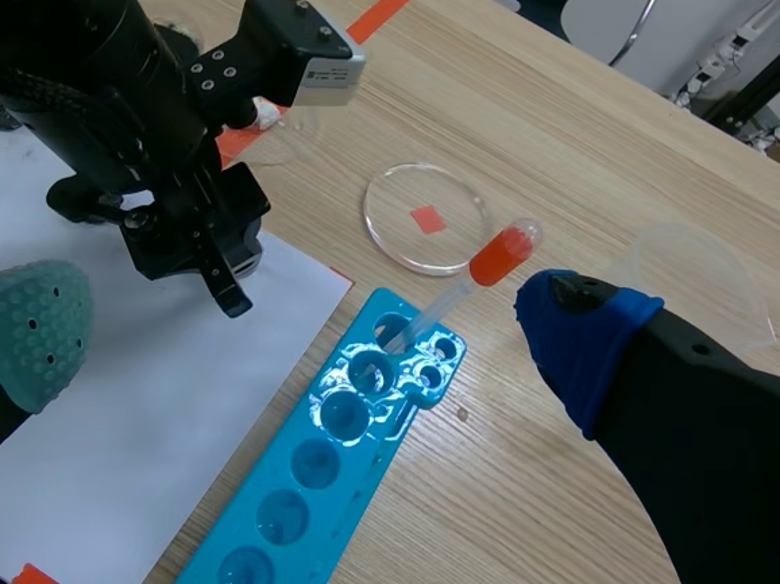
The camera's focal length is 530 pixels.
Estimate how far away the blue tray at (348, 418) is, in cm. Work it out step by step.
Physical span: about 5.5 cm
Edge pixels: (274, 440), (368, 503)
Apparent span = sqrt((368 - 274)^2 + (503 - 440)^2) = 113 px
Depth = focal length * physical span / apparent span = 530 * 5.5 / 113 = 25.8 cm
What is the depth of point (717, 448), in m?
0.069
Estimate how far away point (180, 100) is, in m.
0.193
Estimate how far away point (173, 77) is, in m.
0.189
